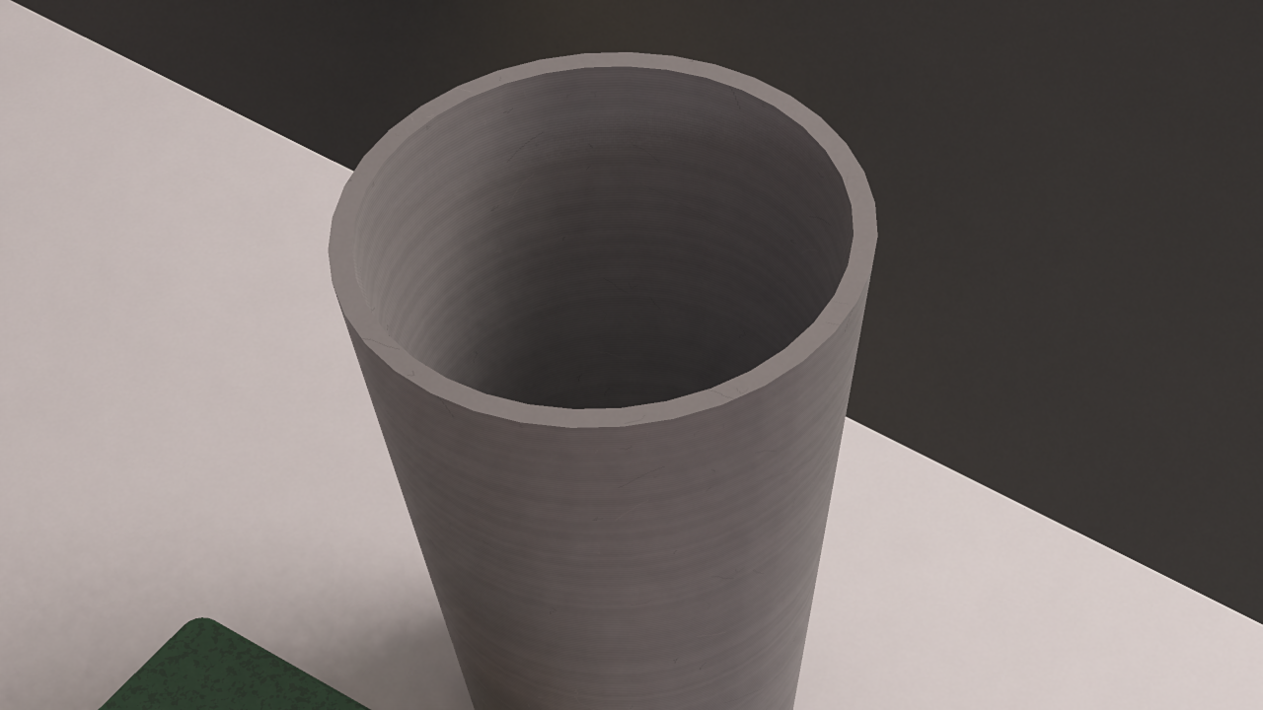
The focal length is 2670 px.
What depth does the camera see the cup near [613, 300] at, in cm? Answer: 38.4cm
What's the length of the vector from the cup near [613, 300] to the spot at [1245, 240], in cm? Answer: 101.4cm
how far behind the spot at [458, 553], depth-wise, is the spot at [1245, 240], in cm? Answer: 100.0cm
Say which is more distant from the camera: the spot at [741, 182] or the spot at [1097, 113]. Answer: The spot at [1097, 113]
